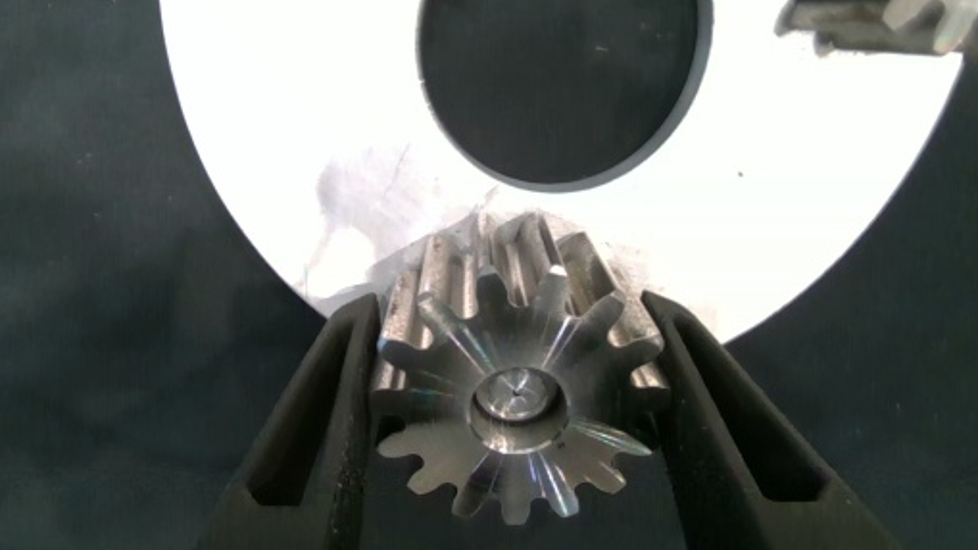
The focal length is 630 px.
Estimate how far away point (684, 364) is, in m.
0.098
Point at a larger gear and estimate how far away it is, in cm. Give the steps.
Pixel: (513, 379)
Opposite edges: (514, 220), (525, 520)
Size in pixels = √((525 − 514)² + (520 − 220)²) = 300 px
Physical size ≈ 5.5 cm
Distance = focal length × physical size ÷ size in pixels = 630 × 5.5 ÷ 300 = 11.6 cm
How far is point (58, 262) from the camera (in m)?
0.135
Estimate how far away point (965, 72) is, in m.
0.112
